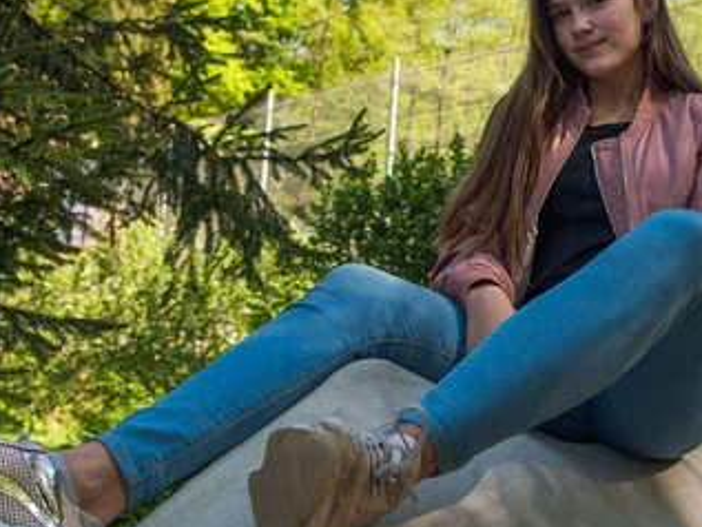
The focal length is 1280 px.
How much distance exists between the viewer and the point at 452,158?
9849mm

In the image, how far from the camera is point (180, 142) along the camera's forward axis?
5138 millimetres

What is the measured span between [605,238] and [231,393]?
86 centimetres

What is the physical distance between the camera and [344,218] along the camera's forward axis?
9.57 meters

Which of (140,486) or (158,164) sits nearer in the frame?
(140,486)

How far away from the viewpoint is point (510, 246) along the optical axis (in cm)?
271

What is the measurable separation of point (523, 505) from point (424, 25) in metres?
37.8

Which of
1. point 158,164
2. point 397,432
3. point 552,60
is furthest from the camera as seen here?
point 158,164

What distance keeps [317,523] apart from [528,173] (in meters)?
1.17

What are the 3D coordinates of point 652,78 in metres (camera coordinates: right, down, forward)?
(0.66, -0.41, 2.82)

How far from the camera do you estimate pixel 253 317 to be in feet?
36.6

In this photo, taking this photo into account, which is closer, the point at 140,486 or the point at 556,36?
the point at 140,486

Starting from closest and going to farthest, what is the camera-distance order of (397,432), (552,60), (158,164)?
1. (397,432)
2. (552,60)
3. (158,164)

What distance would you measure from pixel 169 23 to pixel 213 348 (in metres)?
5.84

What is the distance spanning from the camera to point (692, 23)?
12561 mm

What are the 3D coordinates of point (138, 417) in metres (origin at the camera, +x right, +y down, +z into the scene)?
(-0.37, 0.27, 2.25)

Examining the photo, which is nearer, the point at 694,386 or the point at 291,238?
the point at 694,386

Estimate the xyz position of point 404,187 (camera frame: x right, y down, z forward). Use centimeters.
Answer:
(39, -56, 945)

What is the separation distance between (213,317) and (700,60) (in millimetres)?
5845

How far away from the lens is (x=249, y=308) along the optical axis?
11.2 m

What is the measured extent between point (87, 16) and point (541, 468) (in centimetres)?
401

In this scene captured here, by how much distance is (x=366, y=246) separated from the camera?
937cm

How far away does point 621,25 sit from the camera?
2795 millimetres
